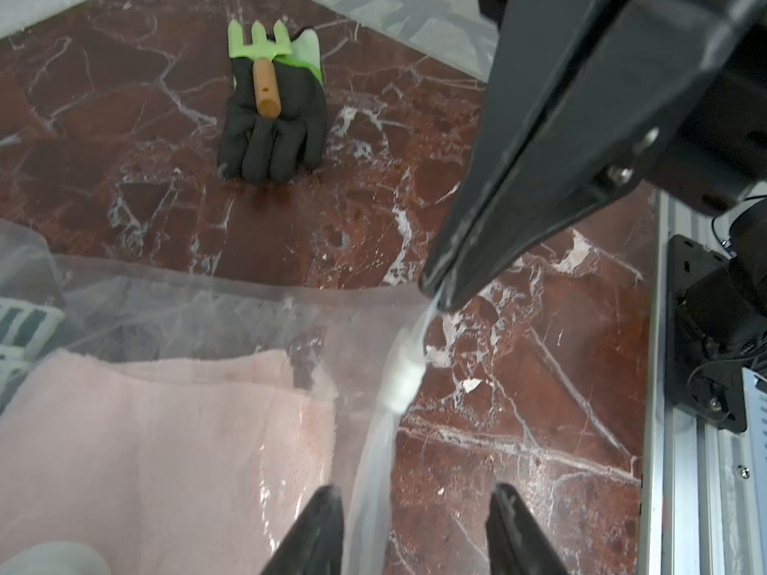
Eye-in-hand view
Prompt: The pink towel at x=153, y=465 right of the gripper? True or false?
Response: false

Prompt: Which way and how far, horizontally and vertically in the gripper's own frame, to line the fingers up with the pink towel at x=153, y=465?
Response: left 14.2 centimetres / down 9.0 centimetres

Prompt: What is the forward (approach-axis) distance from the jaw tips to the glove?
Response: about 32.5 centimetres

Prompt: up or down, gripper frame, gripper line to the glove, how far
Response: up 2.9 centimetres

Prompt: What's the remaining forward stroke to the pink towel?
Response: about 8.4 centimetres

